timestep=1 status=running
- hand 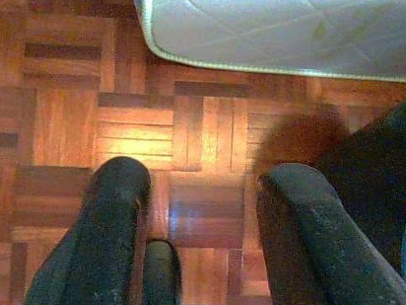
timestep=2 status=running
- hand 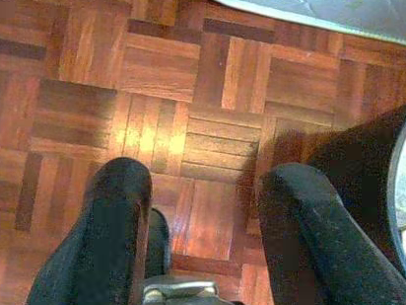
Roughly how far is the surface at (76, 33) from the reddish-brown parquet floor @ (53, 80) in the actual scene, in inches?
about 3.5 inches
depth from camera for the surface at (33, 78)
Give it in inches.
about 25.6 inches
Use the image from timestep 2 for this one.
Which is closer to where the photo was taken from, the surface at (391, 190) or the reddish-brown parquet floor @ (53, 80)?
the surface at (391, 190)
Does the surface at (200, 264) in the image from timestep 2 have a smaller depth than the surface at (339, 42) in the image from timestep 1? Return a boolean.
false
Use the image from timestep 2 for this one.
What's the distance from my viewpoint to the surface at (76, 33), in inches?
about 26.3 inches
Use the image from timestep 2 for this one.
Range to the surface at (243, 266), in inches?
about 26.7 inches
